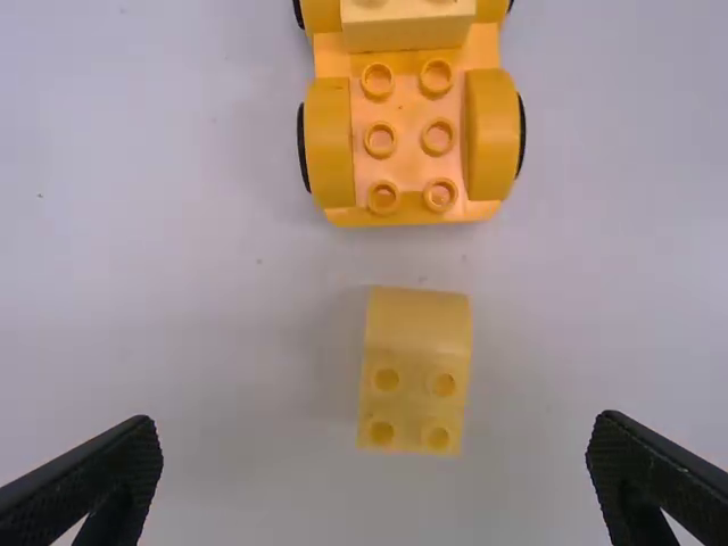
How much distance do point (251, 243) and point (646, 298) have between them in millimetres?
134

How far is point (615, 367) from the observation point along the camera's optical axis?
0.497 feet

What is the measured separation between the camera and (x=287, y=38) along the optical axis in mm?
142

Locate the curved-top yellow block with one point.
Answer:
[414,369]

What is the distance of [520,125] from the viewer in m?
0.12

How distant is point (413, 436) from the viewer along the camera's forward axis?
0.14 metres

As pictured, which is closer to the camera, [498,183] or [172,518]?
[498,183]

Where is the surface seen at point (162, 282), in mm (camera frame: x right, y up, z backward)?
(-73, -2, -152)

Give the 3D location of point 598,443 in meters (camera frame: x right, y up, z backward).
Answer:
(0.047, -0.034, -0.091)

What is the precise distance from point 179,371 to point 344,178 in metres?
0.09

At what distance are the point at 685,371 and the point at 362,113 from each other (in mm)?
138

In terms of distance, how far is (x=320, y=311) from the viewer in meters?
0.15

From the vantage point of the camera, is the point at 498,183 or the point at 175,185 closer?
the point at 498,183

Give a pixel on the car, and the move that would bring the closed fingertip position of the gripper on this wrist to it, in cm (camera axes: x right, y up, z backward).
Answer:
(410, 148), offset (1.0, 7.0, -2.8)

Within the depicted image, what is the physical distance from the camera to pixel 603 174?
0.474ft

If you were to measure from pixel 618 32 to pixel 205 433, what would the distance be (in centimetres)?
19.3

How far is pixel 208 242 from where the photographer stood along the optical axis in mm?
150

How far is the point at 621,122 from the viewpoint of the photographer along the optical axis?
143 millimetres
